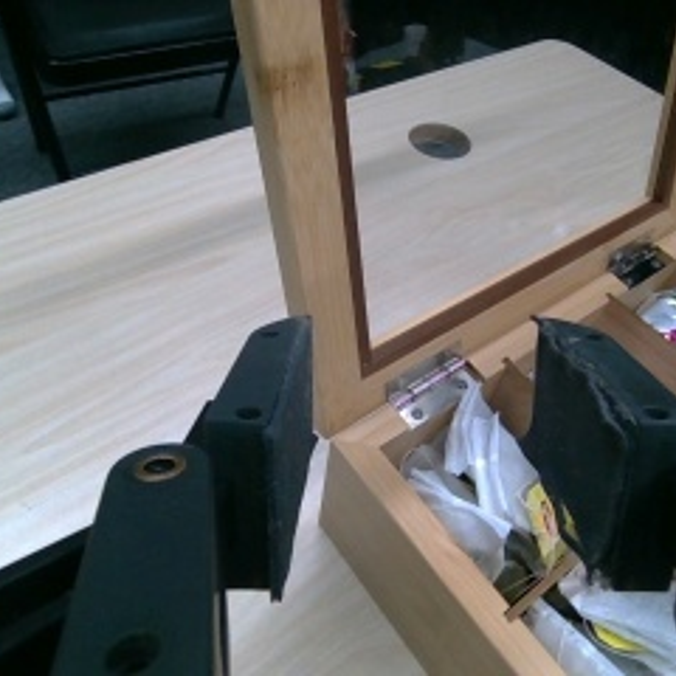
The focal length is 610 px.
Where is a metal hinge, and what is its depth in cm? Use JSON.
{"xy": [426, 390], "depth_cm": 23.5}
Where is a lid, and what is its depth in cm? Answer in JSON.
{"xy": [463, 178], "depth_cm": 21.5}
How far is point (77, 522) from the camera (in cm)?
26.0
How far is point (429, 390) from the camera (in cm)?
23.5
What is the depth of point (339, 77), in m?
0.158
